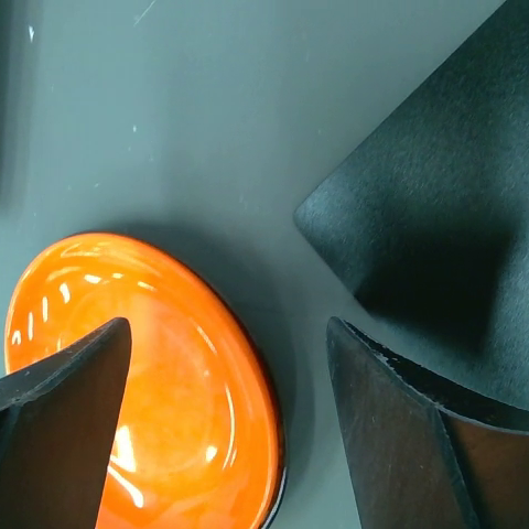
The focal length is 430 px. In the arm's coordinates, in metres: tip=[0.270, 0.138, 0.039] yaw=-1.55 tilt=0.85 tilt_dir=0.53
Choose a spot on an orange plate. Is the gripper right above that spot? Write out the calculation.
Orange plate: at (196, 456)
Going straight down, the gripper lands at: (229, 325)
Error right in the picture ≈ -0.026 m
Error up in the picture ≈ -0.067 m
Picture right, in the arm's axes = (cos(yaw), sin(yaw)) = (cos(-1.55), sin(-1.55)) = (0.021, -1.000)
Picture up, in the arm's axes = (-sin(yaw), cos(yaw)) = (1.000, 0.021)
Move = error right × picture right + error up × picture up = -0.026 × (0.021, -1.000) + (-0.067) × (1.000, 0.021) = (-0.068, 0.025) m
Goal = tip + move = (0.270, 0.138) + (-0.068, 0.025) = (0.202, 0.163) m
Distance to move = √((-0.068)² + 0.025²) = 0.072 m
Lined up (within 0.02 m)? 0.072 ≥ 0.02, so no
